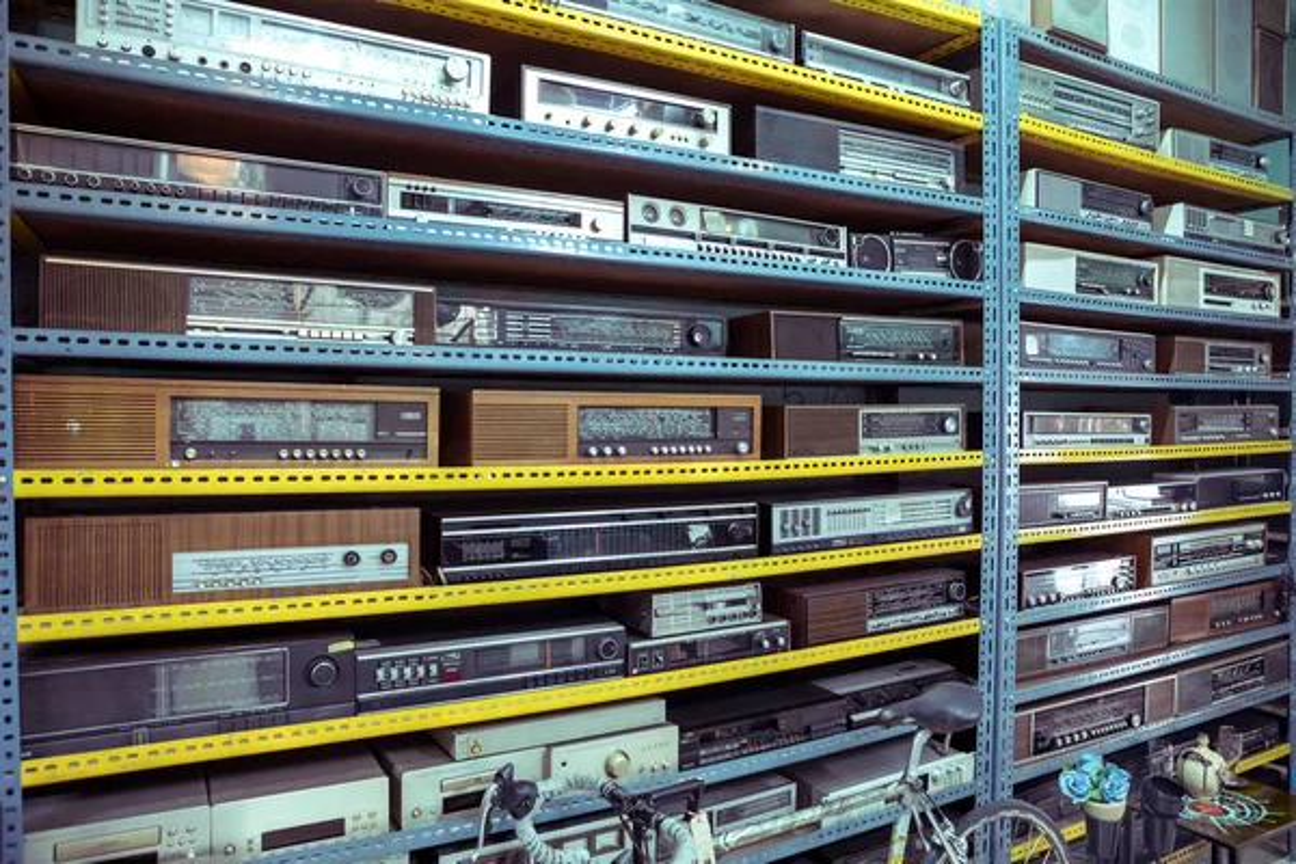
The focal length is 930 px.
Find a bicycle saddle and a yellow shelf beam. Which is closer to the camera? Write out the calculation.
Bicycle saddle: at (938, 709), depth ~ 215.3 cm
Yellow shelf beam: at (454, 478), depth ~ 188.5 cm
Depths: 188.5 < 215.3
Answer: yellow shelf beam
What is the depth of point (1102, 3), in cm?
274.5
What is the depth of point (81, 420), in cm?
161.8
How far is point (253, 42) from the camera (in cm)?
170.1
